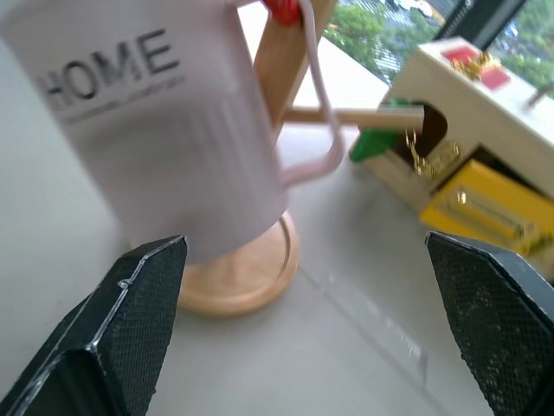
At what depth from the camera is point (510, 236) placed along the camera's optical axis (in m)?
0.288

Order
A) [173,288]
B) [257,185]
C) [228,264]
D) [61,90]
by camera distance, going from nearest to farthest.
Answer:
[173,288]
[61,90]
[257,185]
[228,264]

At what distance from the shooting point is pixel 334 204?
1.090ft

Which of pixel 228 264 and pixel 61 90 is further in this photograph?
pixel 228 264

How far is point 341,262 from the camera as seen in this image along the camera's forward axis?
0.940 feet

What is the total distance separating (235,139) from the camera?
0.137 metres

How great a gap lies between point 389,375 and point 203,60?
23.2 cm

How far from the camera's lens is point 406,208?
1.200 feet

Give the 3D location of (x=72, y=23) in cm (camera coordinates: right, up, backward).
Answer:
(-6.1, 5.7, -10.4)

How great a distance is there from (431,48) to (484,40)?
44.7 centimetres

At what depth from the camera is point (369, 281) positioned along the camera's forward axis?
28.4 centimetres

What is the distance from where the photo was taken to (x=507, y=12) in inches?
23.10

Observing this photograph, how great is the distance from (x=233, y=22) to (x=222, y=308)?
0.551 ft

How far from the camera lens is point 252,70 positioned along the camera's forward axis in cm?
14.5

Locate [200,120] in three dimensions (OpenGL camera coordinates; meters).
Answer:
(-0.026, 0.032, -0.125)

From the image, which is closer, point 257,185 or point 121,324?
point 121,324

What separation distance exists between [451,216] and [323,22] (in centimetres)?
21.9

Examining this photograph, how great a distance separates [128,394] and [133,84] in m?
0.093

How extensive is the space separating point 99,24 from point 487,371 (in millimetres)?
139

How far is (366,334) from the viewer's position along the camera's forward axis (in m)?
0.253

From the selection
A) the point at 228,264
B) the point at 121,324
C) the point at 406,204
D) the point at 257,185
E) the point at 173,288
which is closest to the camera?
the point at 121,324

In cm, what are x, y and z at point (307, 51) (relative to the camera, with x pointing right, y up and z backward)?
(1.6, 7.0, -15.2)

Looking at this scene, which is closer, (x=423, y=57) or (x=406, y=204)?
(x=423, y=57)
